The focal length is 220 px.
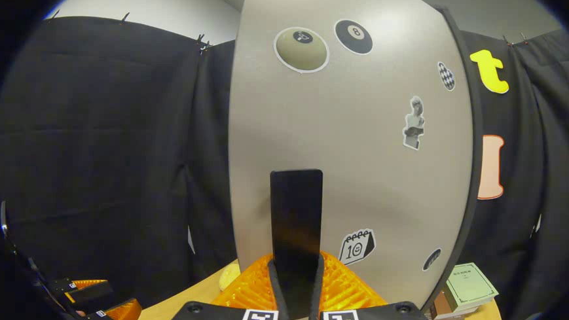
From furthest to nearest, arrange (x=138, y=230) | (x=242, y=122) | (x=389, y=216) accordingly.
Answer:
(x=138, y=230), (x=389, y=216), (x=242, y=122)

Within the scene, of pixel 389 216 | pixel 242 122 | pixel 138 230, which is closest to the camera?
pixel 242 122

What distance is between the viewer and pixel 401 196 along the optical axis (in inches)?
6.39

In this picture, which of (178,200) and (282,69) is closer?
(282,69)

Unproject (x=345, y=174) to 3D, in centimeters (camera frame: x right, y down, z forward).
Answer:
(4.4, 1.2, 14.8)

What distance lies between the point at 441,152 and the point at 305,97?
0.16 metres

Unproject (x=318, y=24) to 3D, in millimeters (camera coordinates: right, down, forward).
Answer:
(24, -122, 132)

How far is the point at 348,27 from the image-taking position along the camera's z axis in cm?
14.0

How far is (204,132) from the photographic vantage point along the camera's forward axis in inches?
31.25

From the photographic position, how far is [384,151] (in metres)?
0.15

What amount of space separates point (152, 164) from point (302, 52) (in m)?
0.78

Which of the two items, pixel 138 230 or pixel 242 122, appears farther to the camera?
pixel 138 230

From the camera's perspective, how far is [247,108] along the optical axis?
0.411 feet

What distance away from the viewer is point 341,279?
9.3cm

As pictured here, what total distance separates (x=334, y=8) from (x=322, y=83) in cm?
9.1

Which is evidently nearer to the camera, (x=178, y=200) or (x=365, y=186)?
(x=365, y=186)

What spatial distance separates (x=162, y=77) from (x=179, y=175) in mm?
466

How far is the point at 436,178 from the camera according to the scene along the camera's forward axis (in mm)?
174

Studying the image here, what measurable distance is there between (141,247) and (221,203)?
1.384ft

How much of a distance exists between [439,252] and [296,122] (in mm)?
257

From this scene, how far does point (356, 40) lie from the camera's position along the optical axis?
14.3cm

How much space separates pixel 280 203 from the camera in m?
0.11

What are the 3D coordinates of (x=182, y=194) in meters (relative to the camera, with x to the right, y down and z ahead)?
(-0.421, 0.157, 0.779)
